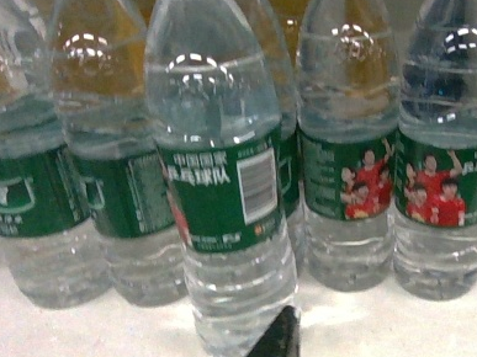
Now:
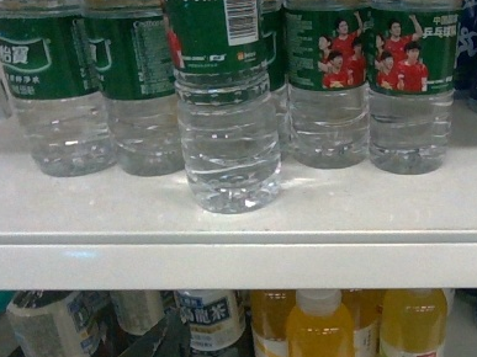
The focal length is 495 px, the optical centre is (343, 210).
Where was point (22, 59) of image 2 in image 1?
[2, 200]
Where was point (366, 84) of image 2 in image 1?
[393, 207]
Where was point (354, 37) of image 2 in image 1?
[381, 164]
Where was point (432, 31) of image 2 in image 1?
[472, 166]
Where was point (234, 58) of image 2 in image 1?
[251, 235]
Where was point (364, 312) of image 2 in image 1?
out of view
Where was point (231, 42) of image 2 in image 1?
[247, 220]
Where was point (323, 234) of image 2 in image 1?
out of view
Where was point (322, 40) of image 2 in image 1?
[345, 171]
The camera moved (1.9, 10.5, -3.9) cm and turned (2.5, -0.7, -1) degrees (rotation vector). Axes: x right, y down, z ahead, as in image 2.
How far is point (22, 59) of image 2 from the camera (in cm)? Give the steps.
In image 1: (2, 200)
Lens distortion: small
With the camera's turn undone = (2, 200) rotated by (-2.5, 0.7, 1) degrees = (11, 216)
Disparity in y = 216 - 59 = 157 px
Pixels from centre = 216 - 210 = 6 px
Depth = (focal length · move down - pixels from centre · move ahead) / disparity = (495 · 10.5 - 6 · (-3.9)) / 157 = (5197.5 - (-23.4)) / 157 = 5220.9 / 157 = 33.3 cm
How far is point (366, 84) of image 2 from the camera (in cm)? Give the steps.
In image 1: (393, 207)
Lens distortion: small
With the camera's turn undone = (393, 207) rotated by (-2.5, 0.7, 1) degrees = (399, 230)
Disparity in y = 230 - 84 = 146 px
Pixels from centre = 230 - 210 = 20 px
Depth = (focal length · move down - pixels from centre · move ahead) / disparity = (495 · 10.5 - 20 · (-3.9)) / 146 = (5197.5 - (-78)) / 146 = 5275.5 / 146 = 36.1 cm
